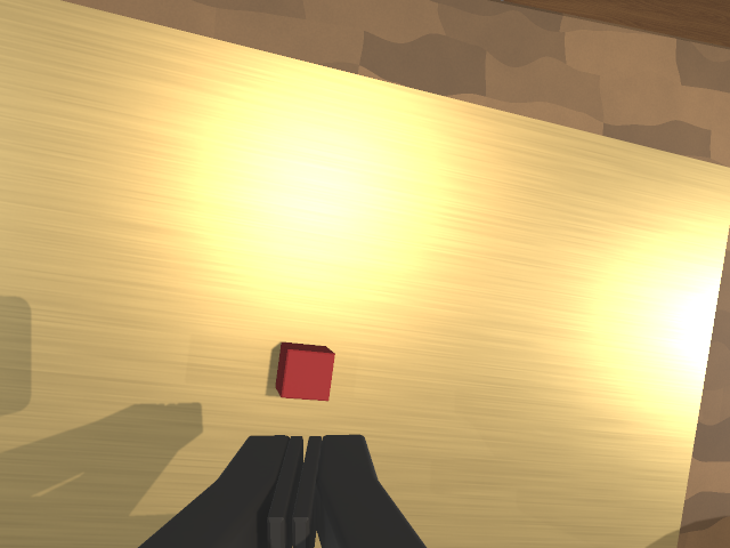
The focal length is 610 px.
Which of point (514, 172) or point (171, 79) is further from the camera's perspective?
point (514, 172)

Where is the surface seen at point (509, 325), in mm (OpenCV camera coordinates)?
(60, 21, 251)

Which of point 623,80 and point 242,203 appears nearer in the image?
point 242,203

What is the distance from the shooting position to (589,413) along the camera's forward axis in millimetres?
263

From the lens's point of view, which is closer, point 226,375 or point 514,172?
point 226,375

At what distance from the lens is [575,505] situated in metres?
0.264

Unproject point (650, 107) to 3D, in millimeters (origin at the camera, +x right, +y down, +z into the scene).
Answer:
(125, -72, 265)

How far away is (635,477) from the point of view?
0.272 m

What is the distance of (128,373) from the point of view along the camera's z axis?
0.694 feet

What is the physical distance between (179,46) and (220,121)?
29 mm

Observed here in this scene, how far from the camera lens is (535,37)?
0.813 ft

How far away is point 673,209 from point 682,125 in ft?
0.124

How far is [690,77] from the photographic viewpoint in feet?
0.884

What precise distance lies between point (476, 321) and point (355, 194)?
7.1cm

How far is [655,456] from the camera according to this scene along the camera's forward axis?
0.274 meters

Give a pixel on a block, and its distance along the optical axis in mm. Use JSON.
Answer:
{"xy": [305, 371], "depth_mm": 211}

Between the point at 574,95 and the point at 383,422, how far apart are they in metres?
0.157

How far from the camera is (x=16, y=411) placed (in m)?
0.203
